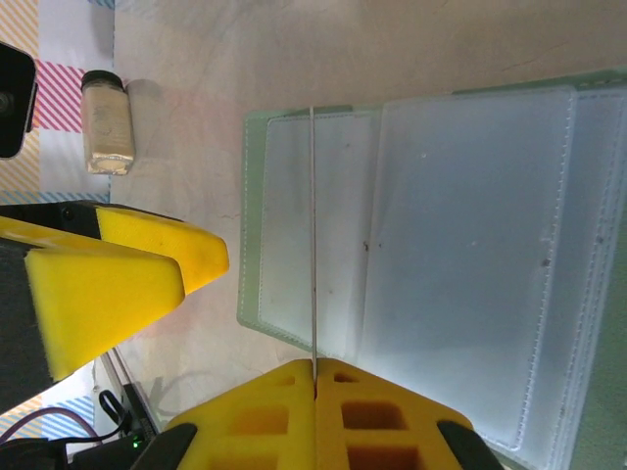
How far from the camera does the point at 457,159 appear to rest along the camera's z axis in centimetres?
11.1

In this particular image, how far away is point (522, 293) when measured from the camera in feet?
0.320

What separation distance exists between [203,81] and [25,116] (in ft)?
0.431

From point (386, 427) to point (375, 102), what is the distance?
0.114m

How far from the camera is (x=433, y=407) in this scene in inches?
2.63

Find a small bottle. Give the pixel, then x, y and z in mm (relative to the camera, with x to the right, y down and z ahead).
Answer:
[107,122], at (-208, -117, 394)

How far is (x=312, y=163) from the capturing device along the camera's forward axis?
0.166 meters

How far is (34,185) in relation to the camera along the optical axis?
53.3cm

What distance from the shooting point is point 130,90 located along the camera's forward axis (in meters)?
0.416

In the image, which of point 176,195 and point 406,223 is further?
point 176,195

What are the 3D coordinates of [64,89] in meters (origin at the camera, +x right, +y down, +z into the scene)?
(-0.339, -0.203, 0.527)

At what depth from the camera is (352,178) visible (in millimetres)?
144

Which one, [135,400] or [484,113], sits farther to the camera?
[135,400]

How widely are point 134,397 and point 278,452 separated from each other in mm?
444

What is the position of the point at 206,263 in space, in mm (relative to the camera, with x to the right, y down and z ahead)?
(-45, 12, 167)

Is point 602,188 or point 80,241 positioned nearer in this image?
point 602,188

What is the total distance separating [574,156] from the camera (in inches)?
3.46

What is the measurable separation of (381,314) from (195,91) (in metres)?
0.223
